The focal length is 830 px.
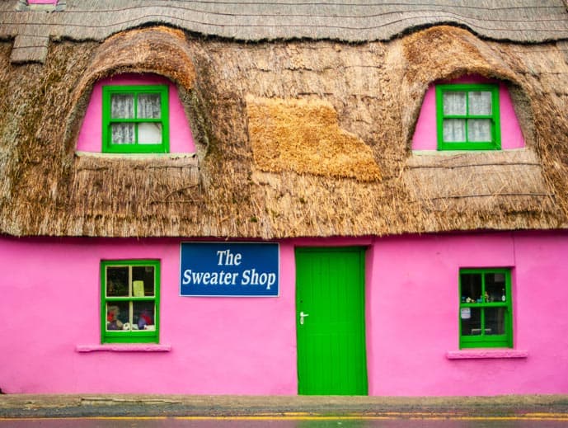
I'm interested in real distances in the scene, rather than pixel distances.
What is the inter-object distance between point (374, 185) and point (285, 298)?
2217 millimetres

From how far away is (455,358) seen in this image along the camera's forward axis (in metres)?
12.9

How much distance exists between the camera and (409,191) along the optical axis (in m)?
12.9

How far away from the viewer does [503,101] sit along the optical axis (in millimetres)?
13789

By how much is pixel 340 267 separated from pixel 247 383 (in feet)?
7.64

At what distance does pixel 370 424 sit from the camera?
35.2ft

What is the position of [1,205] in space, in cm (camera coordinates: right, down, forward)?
(-419, -12, 1235)

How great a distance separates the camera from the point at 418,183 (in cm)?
1299

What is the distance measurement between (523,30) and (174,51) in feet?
21.1

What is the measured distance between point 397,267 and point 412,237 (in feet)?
1.73

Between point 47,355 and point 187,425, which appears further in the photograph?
point 47,355

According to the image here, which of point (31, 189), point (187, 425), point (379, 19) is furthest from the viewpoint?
point (379, 19)

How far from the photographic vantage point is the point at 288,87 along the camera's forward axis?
545 inches

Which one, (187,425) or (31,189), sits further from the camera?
(31,189)

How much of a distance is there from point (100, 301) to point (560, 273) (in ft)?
23.5

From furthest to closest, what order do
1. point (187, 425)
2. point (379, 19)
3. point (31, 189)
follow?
point (379, 19) > point (31, 189) > point (187, 425)

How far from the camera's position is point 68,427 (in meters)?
10.4

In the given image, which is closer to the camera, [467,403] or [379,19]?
[467,403]

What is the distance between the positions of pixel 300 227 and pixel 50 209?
373 cm

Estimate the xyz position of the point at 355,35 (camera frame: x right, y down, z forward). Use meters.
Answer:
(1.26, -3.14, 14.67)

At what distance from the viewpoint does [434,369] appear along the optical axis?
1294cm

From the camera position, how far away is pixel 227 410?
11711mm

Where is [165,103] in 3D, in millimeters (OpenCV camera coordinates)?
(-1896, -1765, 13312)
